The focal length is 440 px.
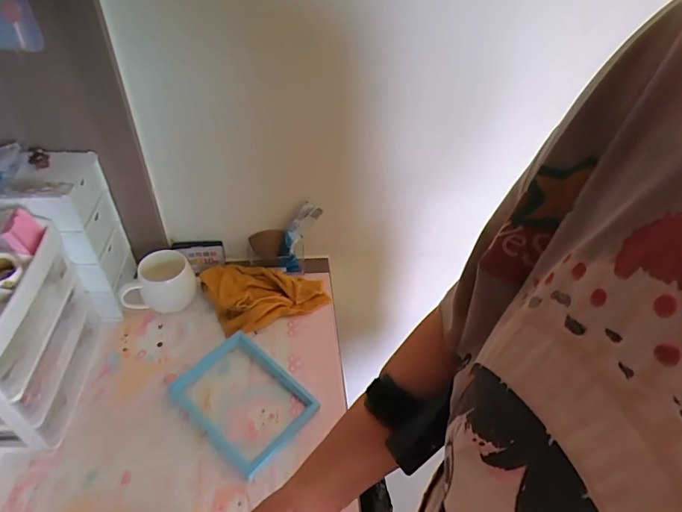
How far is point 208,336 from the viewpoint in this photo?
74.7 cm

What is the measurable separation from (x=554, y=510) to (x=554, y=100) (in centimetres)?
89.6

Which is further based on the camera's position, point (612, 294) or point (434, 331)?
point (434, 331)

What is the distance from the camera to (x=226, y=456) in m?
0.586

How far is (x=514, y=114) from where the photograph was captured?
0.884 meters

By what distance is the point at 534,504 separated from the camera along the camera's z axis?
20.1 centimetres

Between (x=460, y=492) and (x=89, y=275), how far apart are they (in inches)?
25.30

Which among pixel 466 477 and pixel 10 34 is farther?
pixel 10 34

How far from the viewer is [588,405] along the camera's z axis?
7.62 inches

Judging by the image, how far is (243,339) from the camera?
2.328 ft

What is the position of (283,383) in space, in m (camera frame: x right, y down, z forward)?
(-0.088, 0.194, 0.665)

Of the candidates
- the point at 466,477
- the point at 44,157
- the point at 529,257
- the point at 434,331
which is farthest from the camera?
the point at 44,157

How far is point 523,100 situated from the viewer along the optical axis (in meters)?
0.856

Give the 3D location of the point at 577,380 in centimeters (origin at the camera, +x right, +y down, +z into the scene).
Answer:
(10.9, 5.7, 20.2)

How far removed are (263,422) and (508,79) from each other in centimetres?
71.9

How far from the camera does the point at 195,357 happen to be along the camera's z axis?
0.716 metres

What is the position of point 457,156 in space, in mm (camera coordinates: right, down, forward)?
(239, -204, 894)

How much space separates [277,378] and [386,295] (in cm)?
42.5

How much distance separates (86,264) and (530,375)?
0.655 metres

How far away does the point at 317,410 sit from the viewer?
62.9cm

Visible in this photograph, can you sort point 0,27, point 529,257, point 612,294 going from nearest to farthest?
point 612,294, point 529,257, point 0,27

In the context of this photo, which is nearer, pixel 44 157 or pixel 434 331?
pixel 434 331

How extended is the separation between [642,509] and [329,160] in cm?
72.4
